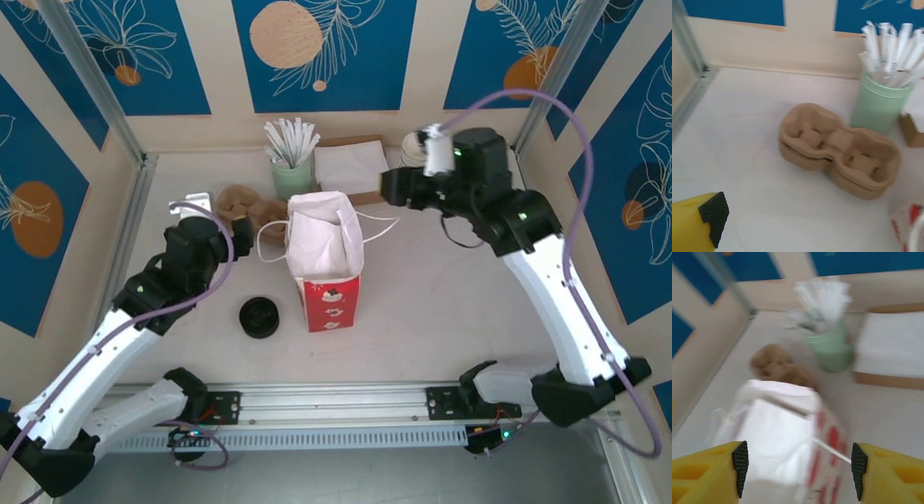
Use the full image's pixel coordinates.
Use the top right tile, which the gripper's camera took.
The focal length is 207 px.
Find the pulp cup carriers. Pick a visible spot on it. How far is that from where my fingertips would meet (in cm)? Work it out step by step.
Where the fingertips would meet: pixel (827, 202), depth ≈ 9.4 cm
Pulp cup carriers: pixel (839, 152), depth ≈ 34.8 cm
Forward = object depth - fingertip depth = 34.8 - 9.4 = 25.4 cm
Right of the fingertips ≈ 2.5 cm
Down from the fingertips ≈ 1.0 cm
Total distance = √(forward² + right² + down²) = √(25.4² + 2.5² + 1.0²) = 25.5 cm
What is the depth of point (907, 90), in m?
0.368
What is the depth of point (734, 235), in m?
0.335
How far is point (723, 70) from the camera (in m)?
0.599
